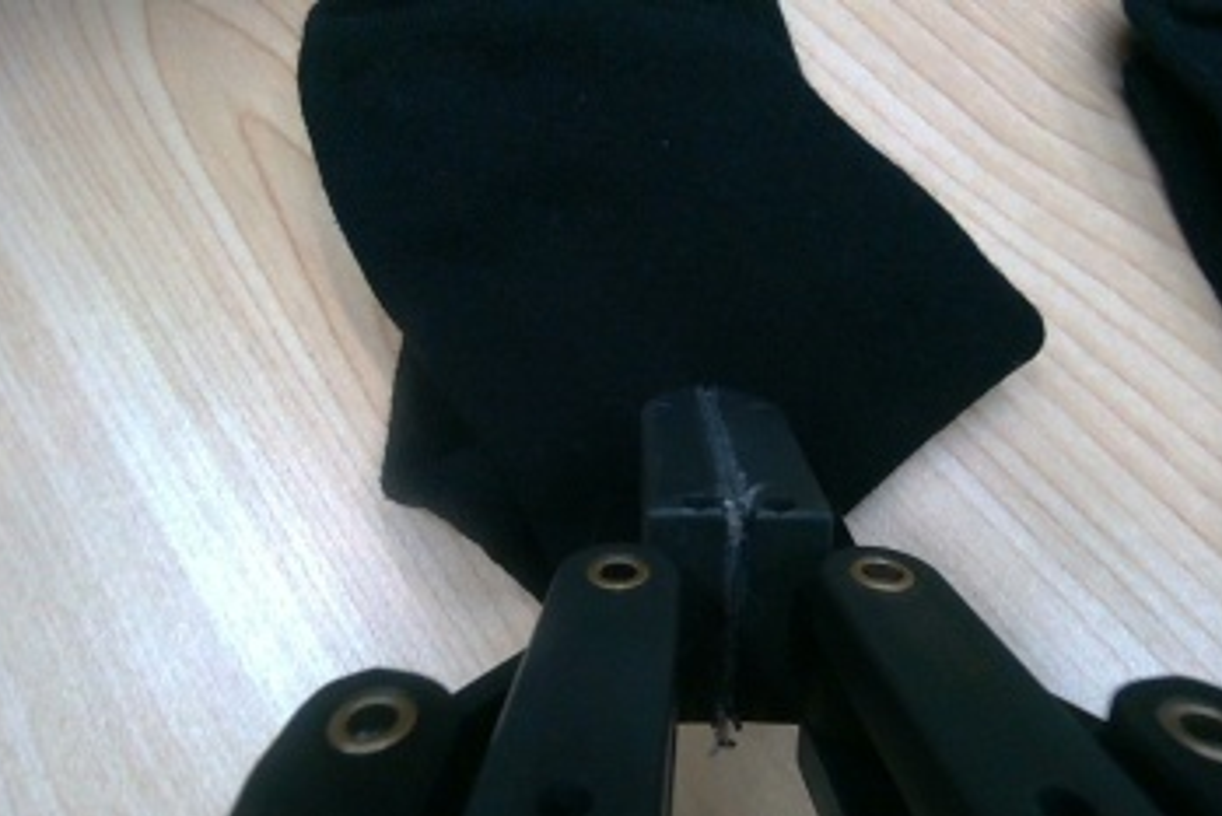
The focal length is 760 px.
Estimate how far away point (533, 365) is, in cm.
10.0
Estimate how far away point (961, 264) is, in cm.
11.0
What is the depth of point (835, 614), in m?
0.067
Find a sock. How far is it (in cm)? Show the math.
Position in the image: (632, 229)
Endpoints: (386, 306), (919, 189)
Size in pixels = √((919 - 386)² + (306 - 189)²) = 546 px
Actual size ≈ 8.5 cm
Distance = focal length · actual size / size in pixels = 760 · 8.5 / 546 = 11.8 cm
